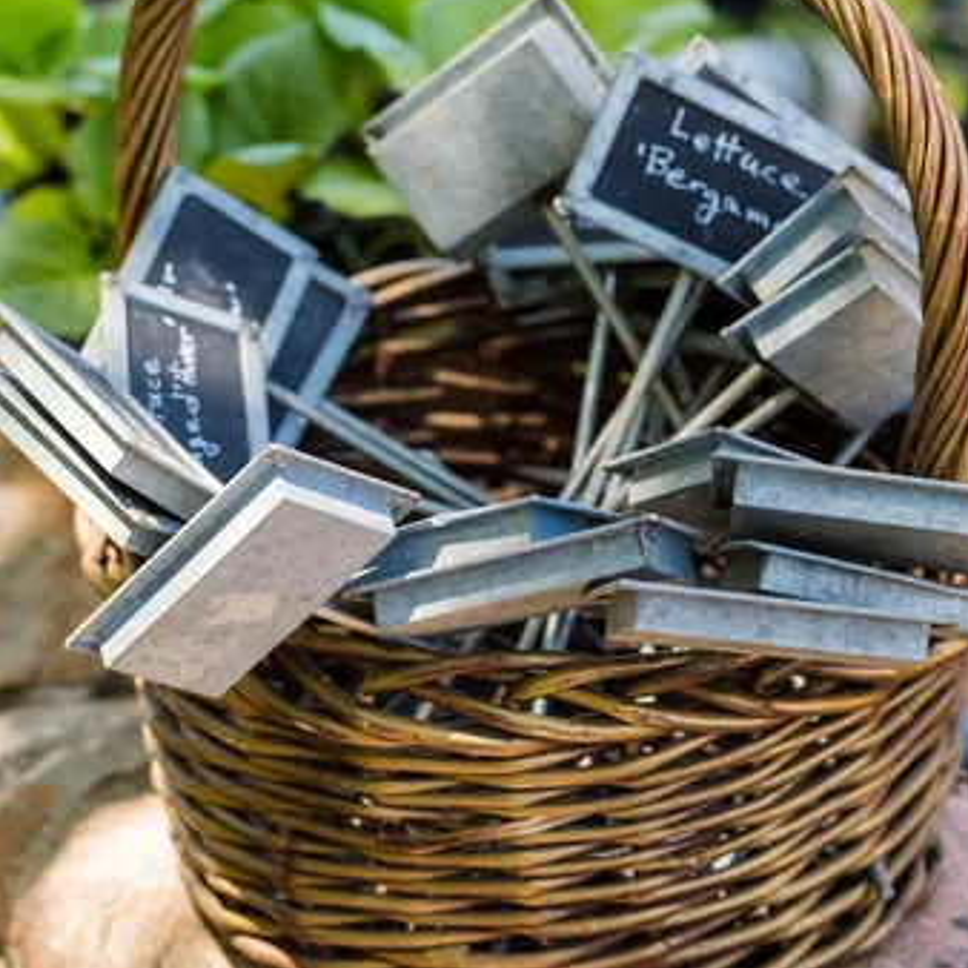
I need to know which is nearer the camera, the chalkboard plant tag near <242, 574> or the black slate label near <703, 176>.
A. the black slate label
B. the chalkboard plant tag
B.

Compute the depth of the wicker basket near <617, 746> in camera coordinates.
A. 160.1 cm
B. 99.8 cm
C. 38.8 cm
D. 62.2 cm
B.

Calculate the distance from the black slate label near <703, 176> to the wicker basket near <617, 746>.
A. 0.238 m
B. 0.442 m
A.

